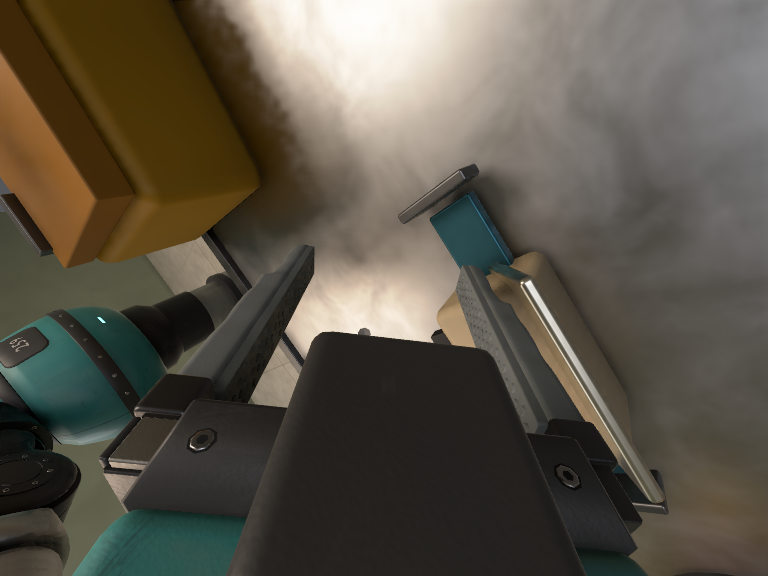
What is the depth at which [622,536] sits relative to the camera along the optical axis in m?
0.05

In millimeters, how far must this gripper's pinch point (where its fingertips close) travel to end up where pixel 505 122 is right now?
119

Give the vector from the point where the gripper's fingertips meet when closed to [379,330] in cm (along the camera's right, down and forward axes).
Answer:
(-0.7, 5.7, 16.0)

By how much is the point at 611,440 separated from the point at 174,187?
0.34 metres

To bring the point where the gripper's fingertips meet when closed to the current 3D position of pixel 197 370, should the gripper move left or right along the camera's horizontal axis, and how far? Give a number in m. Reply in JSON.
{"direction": "left", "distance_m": 0.051}

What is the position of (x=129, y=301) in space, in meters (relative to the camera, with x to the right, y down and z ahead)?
(-2.373, 0.126, 2.794)

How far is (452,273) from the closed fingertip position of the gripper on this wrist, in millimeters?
100

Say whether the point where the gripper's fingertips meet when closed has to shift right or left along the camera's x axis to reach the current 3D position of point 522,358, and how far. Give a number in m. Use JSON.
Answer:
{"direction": "right", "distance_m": 0.044}

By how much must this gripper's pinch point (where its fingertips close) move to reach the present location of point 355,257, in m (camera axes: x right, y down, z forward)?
(-0.030, -0.020, 0.133)

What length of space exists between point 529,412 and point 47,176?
351mm

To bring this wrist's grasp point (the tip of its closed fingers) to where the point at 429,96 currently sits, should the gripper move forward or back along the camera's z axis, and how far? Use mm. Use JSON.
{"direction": "forward", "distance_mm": 34}

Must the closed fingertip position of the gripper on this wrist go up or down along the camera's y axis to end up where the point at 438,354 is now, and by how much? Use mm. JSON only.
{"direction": "down", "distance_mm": 21}

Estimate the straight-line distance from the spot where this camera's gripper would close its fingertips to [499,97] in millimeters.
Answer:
126

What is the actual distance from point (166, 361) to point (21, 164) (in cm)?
35.4

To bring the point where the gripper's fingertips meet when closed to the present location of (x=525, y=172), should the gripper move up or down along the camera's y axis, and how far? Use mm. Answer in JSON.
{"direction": "up", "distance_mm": 63}

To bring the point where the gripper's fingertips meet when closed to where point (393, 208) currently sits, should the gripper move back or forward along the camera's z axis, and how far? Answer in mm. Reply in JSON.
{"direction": "forward", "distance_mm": 86}

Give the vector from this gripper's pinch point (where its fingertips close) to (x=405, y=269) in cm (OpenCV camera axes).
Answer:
(1.8, -0.6, 10.7)

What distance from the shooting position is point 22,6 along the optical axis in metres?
0.20

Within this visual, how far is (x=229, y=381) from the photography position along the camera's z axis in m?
0.08

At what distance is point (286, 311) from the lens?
0.399ft
